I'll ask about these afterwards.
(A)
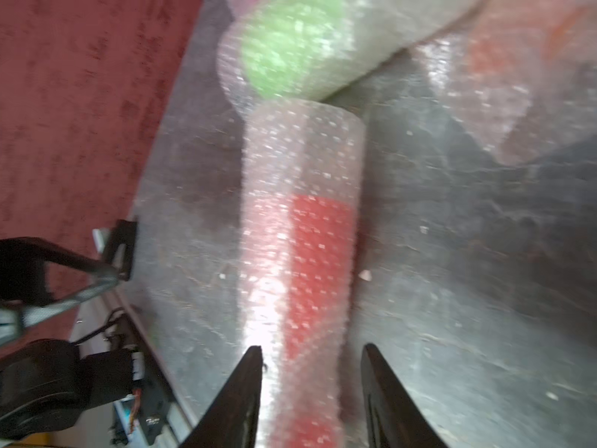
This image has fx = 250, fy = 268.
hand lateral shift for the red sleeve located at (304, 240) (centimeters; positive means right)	-0.4
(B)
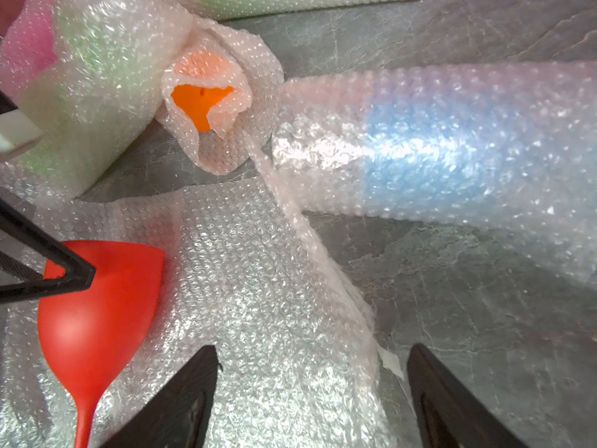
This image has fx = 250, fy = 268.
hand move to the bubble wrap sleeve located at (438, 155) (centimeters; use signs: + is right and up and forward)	6.9, 5.6, 7.3
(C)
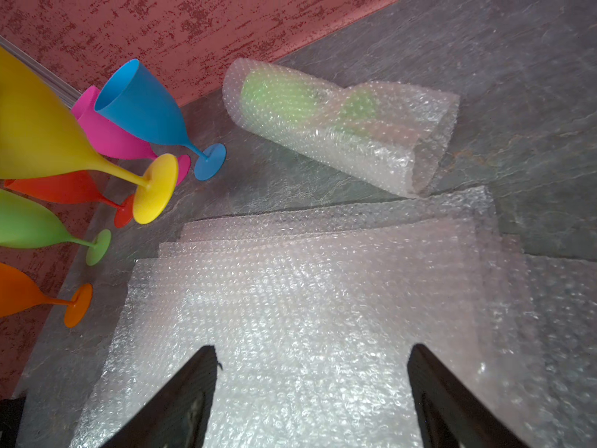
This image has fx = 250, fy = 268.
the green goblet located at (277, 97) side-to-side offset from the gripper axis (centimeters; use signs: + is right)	-4.0
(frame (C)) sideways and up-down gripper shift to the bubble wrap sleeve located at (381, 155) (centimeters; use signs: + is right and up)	6.0, 3.8
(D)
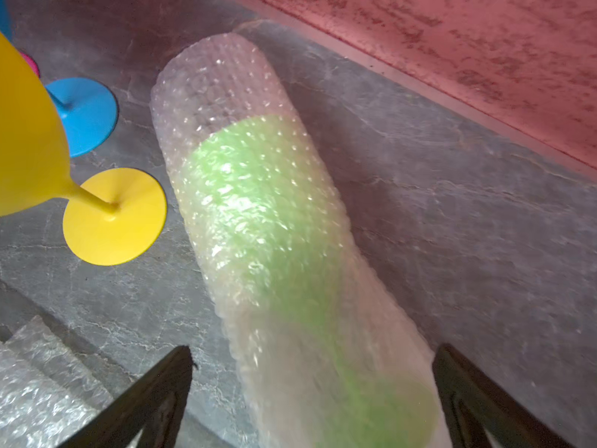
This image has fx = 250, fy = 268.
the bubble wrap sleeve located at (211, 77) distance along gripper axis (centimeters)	9.0
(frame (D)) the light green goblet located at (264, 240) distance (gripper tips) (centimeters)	5.4
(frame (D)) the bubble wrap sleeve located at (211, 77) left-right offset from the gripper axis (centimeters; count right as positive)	-5.4
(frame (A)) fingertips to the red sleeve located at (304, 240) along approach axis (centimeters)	8.9
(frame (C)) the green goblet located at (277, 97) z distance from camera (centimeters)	30.0
